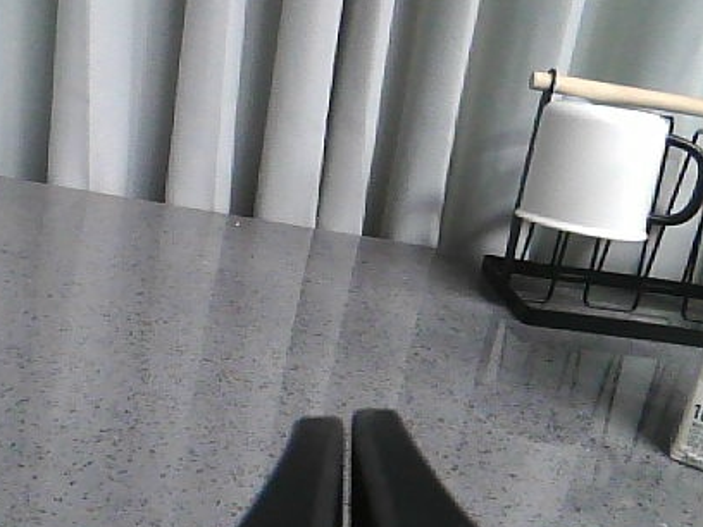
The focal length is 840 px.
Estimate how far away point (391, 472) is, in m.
0.097
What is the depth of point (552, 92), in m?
0.644
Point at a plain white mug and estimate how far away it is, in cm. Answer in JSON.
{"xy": [597, 154], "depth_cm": 58.7}
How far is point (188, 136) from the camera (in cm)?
77.1
